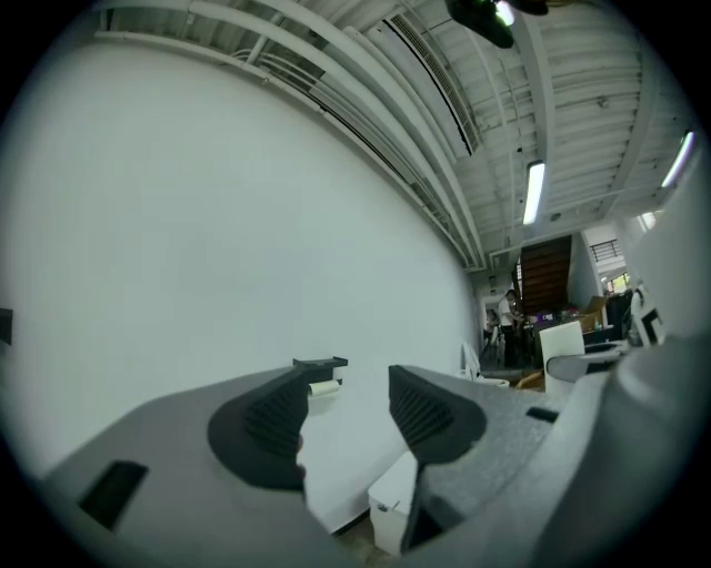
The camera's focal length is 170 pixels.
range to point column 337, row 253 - 76.0 cm
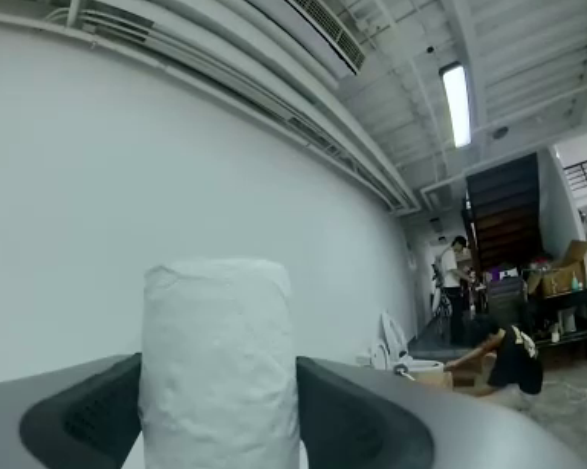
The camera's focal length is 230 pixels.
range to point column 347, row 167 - 254.9 cm
